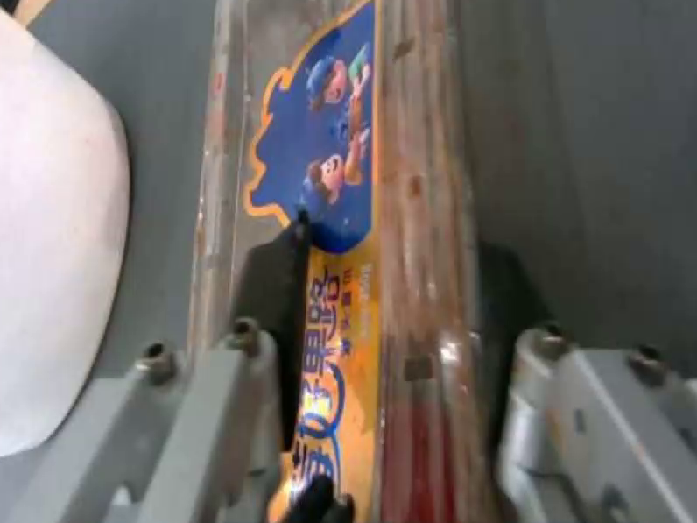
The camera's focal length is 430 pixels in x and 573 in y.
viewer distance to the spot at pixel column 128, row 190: 26 cm
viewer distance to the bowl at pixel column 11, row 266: 19 cm
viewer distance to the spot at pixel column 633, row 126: 11 cm
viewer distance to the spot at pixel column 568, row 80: 13 cm
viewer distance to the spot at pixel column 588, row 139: 12 cm
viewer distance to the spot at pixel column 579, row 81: 13 cm
